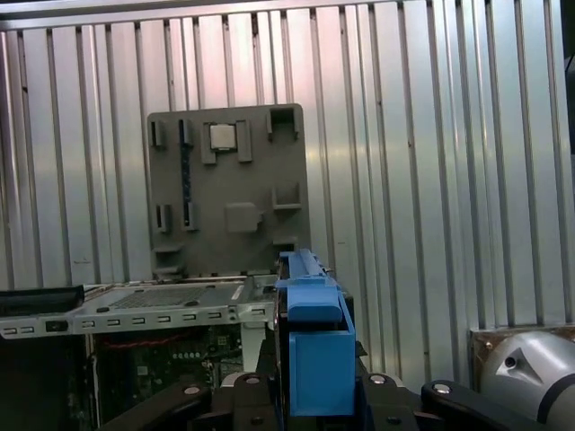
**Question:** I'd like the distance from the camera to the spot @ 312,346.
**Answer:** 4.4 inches.

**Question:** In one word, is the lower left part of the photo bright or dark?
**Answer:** dark

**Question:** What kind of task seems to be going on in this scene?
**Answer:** assembling or disassembling computer hardware

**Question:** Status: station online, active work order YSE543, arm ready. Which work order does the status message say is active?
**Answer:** YSE543

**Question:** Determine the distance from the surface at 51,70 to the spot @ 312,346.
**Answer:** 21.8 inches.

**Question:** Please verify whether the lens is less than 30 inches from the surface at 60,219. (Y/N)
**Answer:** Y.

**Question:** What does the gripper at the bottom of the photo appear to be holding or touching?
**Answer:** a blue plastic piece

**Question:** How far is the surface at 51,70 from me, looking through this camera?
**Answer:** 19.0 inches.

